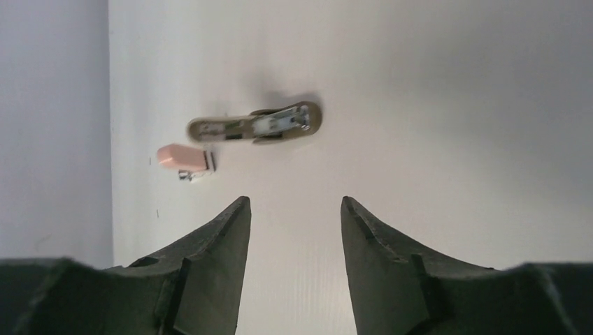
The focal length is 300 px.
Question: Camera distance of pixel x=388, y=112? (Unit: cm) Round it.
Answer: Roughly 20 centimetres

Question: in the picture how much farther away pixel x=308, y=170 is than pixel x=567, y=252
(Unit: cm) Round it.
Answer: Roughly 11 centimetres

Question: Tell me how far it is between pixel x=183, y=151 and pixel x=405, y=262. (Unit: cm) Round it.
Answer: Roughly 27 centimetres

